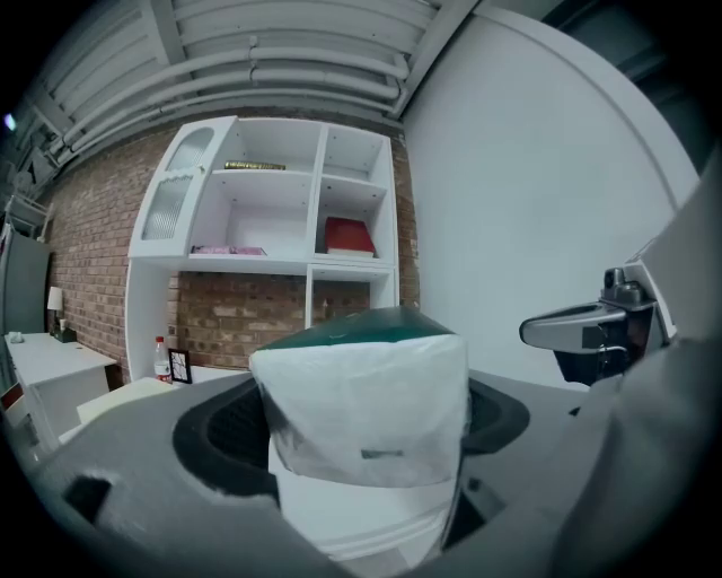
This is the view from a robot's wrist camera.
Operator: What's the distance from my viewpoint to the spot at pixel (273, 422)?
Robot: 6.1 centimetres
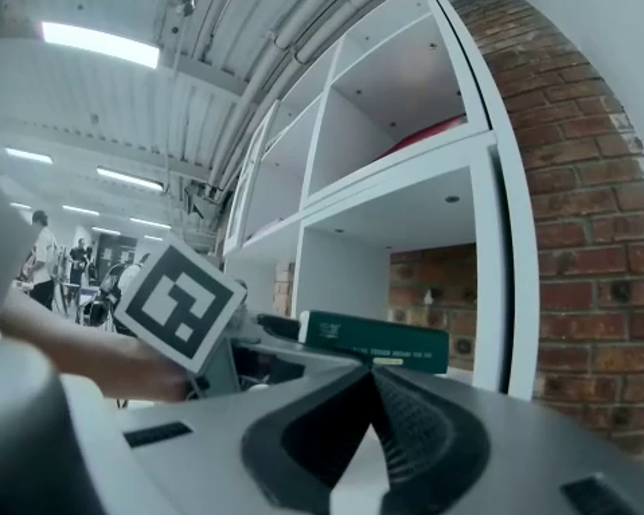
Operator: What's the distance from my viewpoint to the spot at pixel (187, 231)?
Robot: 337.0 centimetres
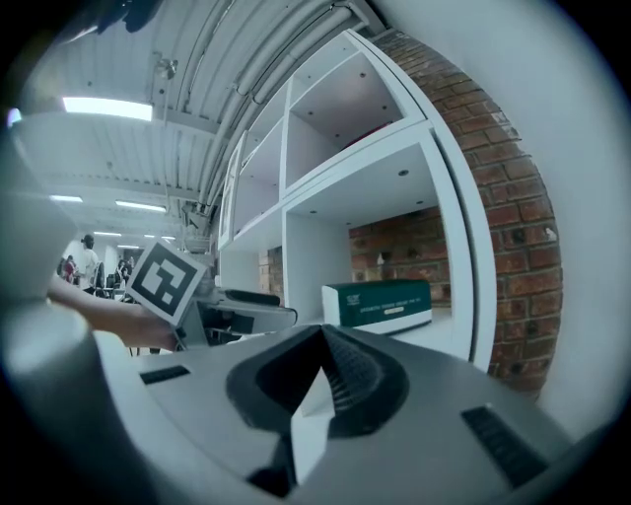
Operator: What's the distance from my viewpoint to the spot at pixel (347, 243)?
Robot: 43.8 centimetres
